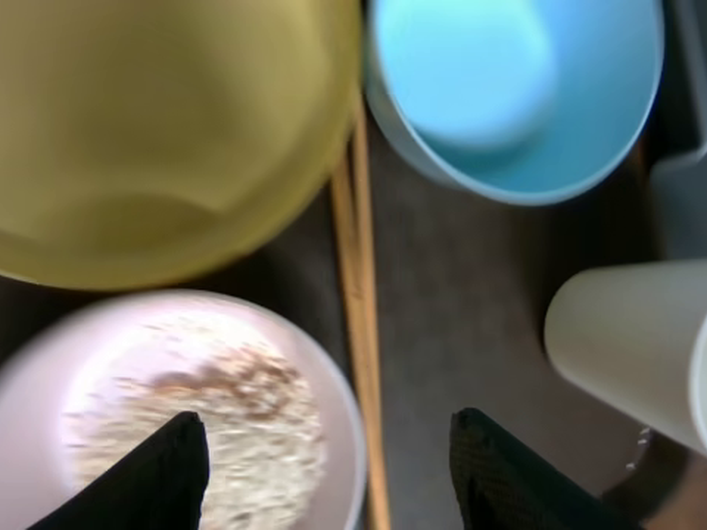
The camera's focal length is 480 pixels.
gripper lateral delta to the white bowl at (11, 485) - left: 108 mm
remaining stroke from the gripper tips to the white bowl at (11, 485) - 43 mm
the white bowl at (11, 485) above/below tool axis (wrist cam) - down: 69 mm
